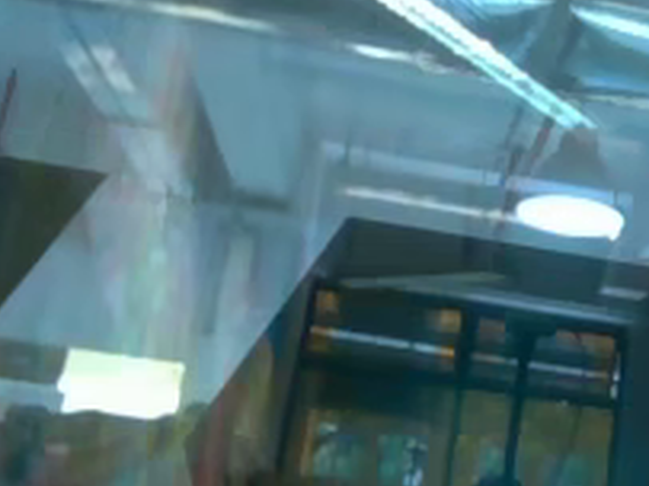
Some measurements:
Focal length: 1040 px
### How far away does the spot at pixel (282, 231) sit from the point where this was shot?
1004 millimeters

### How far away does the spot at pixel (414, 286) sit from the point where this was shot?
994 millimeters

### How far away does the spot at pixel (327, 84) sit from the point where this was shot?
1053 millimeters

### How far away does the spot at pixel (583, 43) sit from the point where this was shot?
1082 millimeters

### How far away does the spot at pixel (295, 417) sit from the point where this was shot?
960 millimeters

